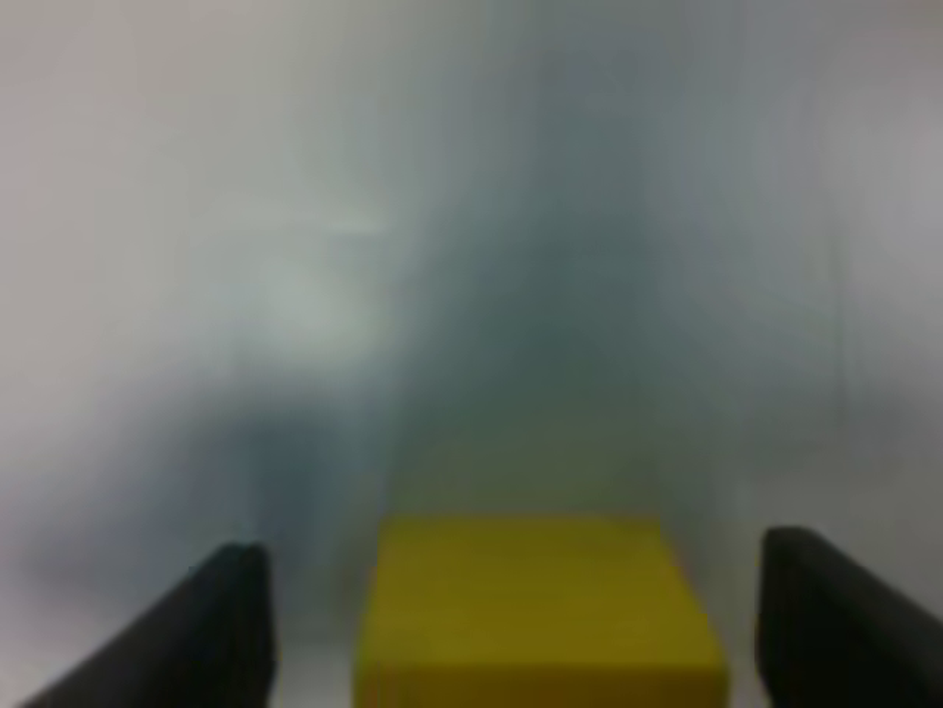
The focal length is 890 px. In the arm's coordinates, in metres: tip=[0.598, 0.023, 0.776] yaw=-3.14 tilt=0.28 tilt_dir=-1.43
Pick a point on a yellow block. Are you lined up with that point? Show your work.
Yellow block: pixel (538, 612)
Where the gripper would land: (493, 578)
Error right in the image ~ 0.004 m
Error up in the image ~ 0.003 m
Image right, in the arm's axes = (cos(yaw), sin(yaw)) = (cos(-3.14), sin(-3.14)) = (-1.000, -0.002)
Image up, in the arm's axes = (-sin(yaw), cos(yaw)) = (0.002, -1.000)
Move = error right * image right + error up * image up = 0.004 * (-1.000, -0.002) + 0.003 * (0.002, -1.000) = (-0.004, -0.003) m
Target = tip + move = (0.598, 0.023) + (-0.004, -0.003) = (0.594, 0.020) m
Distance to move = sqrt((-0.004)**2 + (-0.003)**2) = 0.005 m
Lined up (within 0.02 m)? 0.005 < 0.02, so yes
